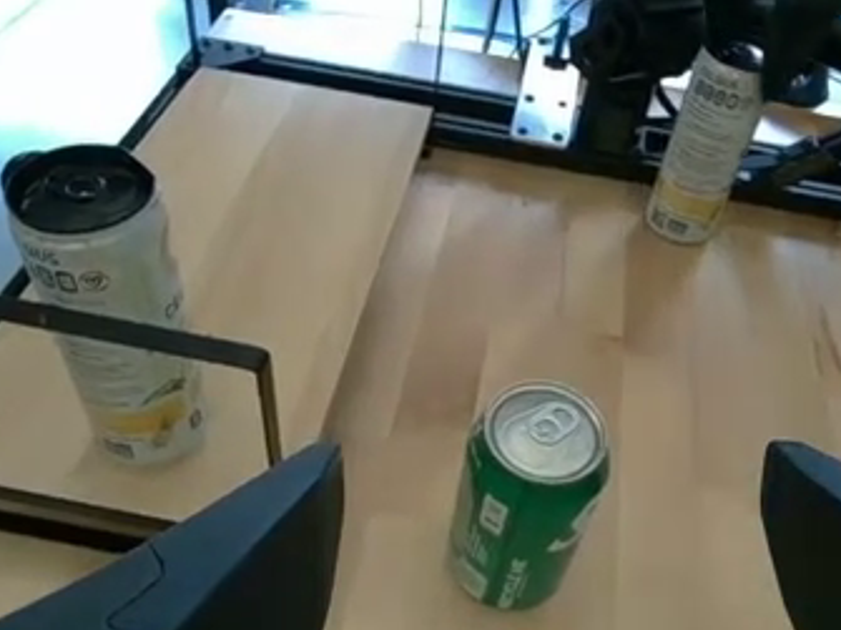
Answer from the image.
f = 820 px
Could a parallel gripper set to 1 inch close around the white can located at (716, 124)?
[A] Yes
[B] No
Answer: B
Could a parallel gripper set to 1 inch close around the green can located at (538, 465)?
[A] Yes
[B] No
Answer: B
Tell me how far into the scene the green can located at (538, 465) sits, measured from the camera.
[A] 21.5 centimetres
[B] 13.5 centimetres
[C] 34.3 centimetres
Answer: C
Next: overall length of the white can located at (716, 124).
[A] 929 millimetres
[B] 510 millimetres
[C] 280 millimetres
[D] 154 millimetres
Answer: D
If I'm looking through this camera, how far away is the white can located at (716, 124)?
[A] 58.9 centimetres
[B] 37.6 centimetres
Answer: A
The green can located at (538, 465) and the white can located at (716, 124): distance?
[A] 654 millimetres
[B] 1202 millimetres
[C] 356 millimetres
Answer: C
